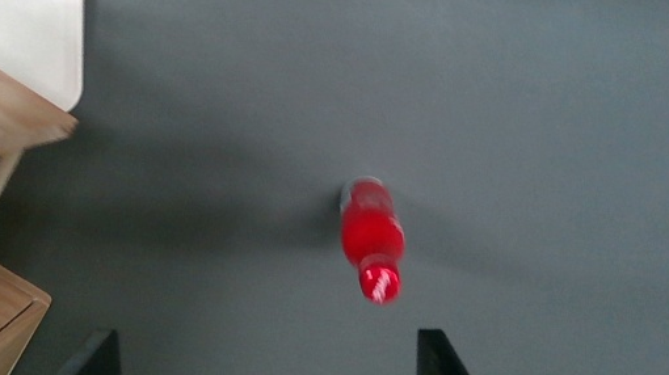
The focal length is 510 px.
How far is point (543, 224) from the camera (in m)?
0.525
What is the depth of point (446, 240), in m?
0.537
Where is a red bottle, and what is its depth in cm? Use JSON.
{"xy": [371, 231], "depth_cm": 40.4}
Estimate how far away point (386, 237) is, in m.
0.397
